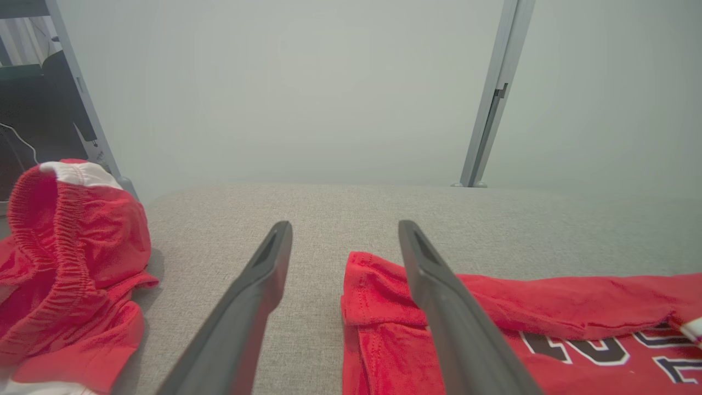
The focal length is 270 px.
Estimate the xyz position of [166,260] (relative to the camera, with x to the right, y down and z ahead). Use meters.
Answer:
(-0.195, 0.054, 0.280)

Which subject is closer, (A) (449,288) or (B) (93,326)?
(A) (449,288)

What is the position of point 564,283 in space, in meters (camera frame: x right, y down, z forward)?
(0.185, 0.065, 0.228)

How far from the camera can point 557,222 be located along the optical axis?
1.136 ft

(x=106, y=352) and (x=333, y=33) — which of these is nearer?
(x=106, y=352)

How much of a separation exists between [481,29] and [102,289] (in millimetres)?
751

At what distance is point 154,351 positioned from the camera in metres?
0.20

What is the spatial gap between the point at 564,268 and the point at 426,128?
0.49m

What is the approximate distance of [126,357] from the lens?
0.565 feet

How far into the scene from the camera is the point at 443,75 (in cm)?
61.9

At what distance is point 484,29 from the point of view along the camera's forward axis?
0.57 meters

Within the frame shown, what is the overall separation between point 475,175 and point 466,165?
0.169ft

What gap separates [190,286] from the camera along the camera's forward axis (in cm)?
24.7

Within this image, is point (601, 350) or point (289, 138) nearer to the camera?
point (601, 350)

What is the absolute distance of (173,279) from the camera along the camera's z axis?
0.838 ft

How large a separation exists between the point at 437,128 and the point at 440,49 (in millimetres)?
178

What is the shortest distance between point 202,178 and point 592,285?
0.83 m

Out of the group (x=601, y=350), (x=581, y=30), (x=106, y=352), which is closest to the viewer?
(x=106, y=352)

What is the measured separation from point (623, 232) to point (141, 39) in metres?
0.94

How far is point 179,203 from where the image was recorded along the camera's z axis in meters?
0.40

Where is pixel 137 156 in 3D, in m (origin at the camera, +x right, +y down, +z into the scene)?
(-0.587, -0.145, 0.721)

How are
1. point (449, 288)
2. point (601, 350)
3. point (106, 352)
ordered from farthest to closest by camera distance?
point (601, 350) > point (106, 352) > point (449, 288)

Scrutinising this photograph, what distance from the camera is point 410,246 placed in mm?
90
